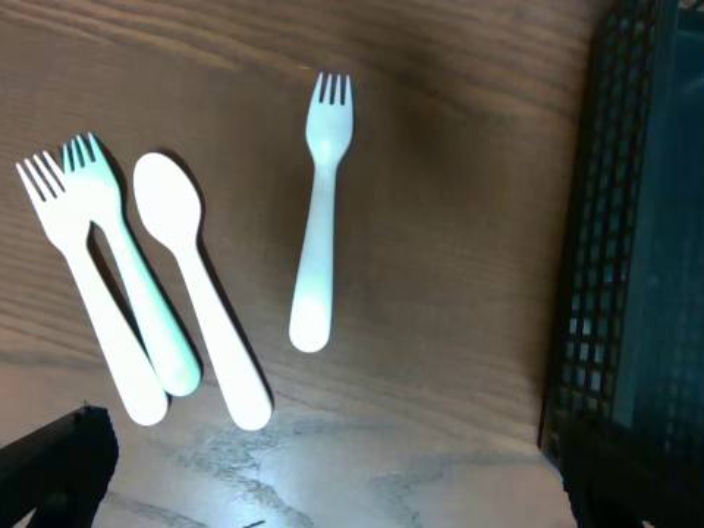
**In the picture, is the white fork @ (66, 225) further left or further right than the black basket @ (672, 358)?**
left

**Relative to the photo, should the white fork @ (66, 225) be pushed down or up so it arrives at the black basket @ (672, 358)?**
down

